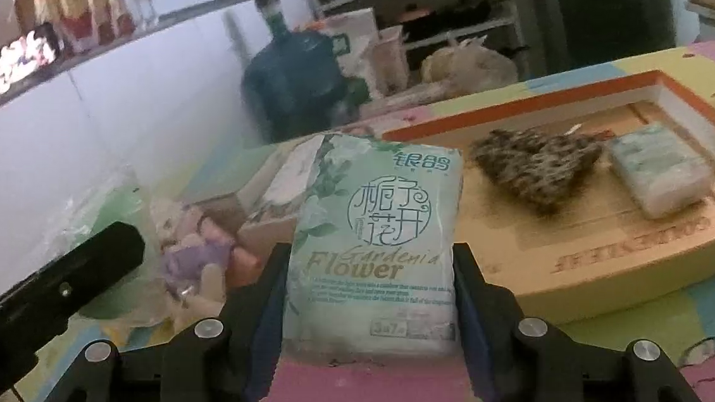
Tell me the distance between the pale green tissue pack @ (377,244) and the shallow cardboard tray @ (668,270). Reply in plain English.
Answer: Roughly 0.154 m in a straight line.
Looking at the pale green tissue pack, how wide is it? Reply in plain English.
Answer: 0.045 m
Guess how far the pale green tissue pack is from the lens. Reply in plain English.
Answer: I'd say 0.104 m.
